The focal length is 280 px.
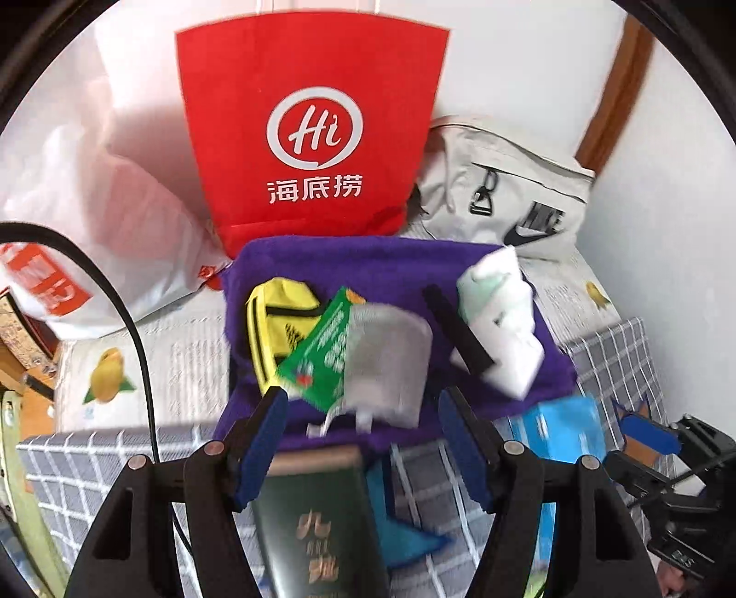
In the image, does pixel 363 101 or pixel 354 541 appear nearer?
pixel 354 541

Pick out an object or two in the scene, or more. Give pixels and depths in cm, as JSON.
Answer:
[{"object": "red paper bag", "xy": [313, 123], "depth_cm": 20.0}, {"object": "dark green box", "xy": [318, 520], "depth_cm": 14.1}, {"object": "purple towel", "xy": [368, 257], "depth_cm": 31.6}, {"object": "grey Nike bag", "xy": [506, 193], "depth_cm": 30.4}, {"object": "yellow pouch", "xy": [275, 313], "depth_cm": 23.8}, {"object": "grey translucent pack", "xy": [386, 363], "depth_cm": 23.5}]

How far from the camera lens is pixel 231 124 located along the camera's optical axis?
0.177 meters

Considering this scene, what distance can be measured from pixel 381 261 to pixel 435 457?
0.218 metres

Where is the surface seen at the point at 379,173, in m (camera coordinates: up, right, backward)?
(0.150, 0.017, -0.263)

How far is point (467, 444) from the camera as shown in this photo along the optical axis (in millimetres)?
81

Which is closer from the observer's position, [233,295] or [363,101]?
[363,101]

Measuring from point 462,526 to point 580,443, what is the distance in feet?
0.430

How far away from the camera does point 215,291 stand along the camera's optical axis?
0.288 m

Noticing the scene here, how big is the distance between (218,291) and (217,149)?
156 mm

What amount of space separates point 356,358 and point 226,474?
0.170 meters

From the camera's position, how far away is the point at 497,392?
0.239 meters

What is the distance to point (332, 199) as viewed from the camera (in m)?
0.279

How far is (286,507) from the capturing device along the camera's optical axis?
0.467ft

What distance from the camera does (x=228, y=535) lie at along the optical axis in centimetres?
4.3

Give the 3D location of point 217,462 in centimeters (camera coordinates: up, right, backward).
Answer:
(-4.1, -4.1, -6.5)

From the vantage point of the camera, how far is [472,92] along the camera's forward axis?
304 millimetres

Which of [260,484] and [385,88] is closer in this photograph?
[260,484]
